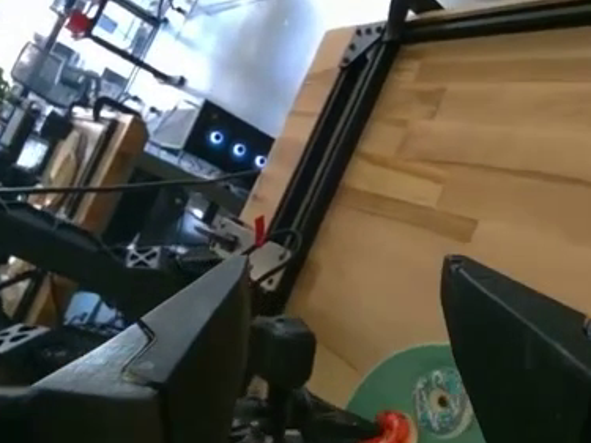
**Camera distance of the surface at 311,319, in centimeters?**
The camera is 55.5 cm from the surface at 311,319.

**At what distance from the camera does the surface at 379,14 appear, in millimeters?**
2293 mm, roughly.

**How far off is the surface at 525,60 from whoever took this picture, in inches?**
I'd estimate 17.8 in.

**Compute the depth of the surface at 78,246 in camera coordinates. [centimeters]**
Depth: 47.9 cm.

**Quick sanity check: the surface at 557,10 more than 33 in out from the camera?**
No

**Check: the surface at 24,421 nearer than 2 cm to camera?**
No

